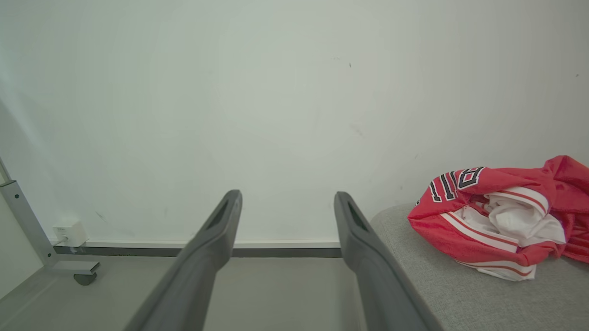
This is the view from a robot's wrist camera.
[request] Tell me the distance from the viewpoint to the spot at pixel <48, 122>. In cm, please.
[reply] 70.4 centimeters from the camera.
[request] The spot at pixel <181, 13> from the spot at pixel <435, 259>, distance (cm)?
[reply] That's roughly 72.9 centimeters.
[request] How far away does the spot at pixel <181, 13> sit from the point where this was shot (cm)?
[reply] Maybe 57.8 centimeters.
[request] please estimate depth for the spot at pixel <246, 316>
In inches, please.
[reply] 23.8 inches.
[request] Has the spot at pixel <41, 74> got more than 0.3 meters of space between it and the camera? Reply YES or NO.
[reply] YES
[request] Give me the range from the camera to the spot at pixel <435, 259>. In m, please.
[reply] It's 0.305 meters away.
